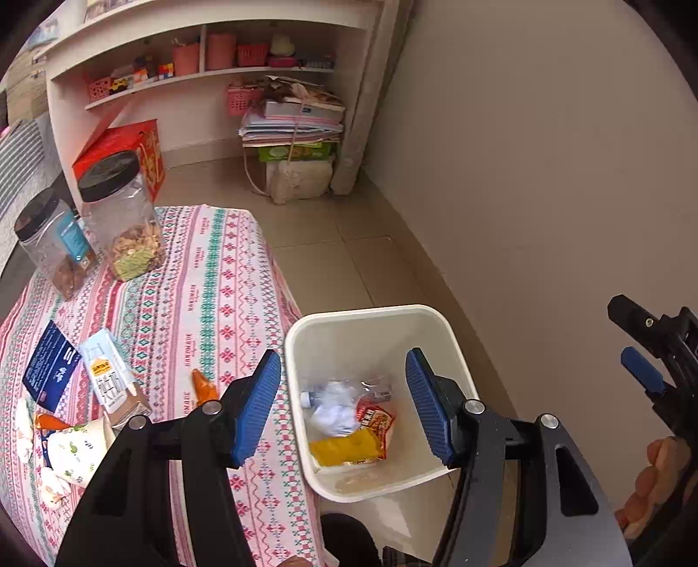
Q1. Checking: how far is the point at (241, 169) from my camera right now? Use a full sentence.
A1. From where the picture was taken, the point at (241, 169) is about 99.4 centimetres away.

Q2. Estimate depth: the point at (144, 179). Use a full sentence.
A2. Looking through the camera, the point at (144, 179) is about 25.8 centimetres away.

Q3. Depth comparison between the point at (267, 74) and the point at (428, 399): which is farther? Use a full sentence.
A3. As for the point at (267, 74) and the point at (428, 399), the farther away is the point at (267, 74).

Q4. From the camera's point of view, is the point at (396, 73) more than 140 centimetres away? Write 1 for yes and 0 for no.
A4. 0

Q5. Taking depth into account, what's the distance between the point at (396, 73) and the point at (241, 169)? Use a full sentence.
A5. The distance separating the point at (396, 73) and the point at (241, 169) is roughly 71.8 centimetres.

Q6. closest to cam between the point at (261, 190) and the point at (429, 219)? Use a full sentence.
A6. Of the point at (261, 190) and the point at (429, 219), the shallower in depth is the point at (429, 219).

